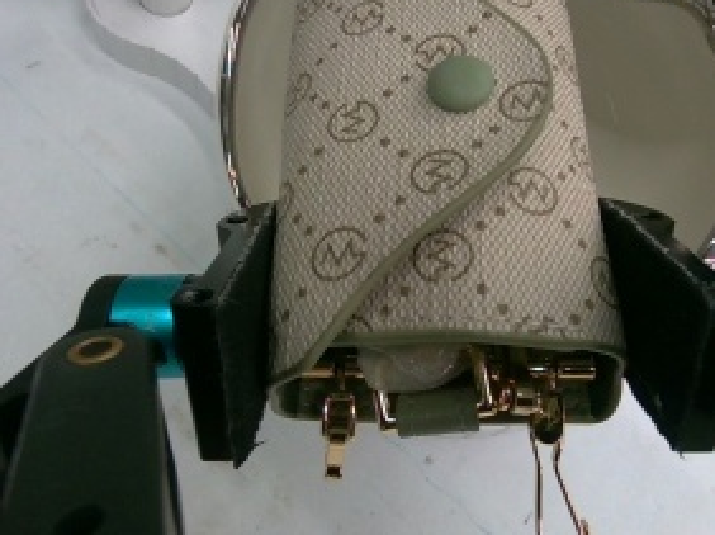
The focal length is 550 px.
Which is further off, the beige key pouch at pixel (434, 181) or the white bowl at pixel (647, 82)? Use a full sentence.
Of the pair the beige key pouch at pixel (434, 181) and the white bowl at pixel (647, 82), the one farther out is the white bowl.

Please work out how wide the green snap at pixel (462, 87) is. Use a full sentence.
The real width of the green snap at pixel (462, 87) is roughly 0.011 m.

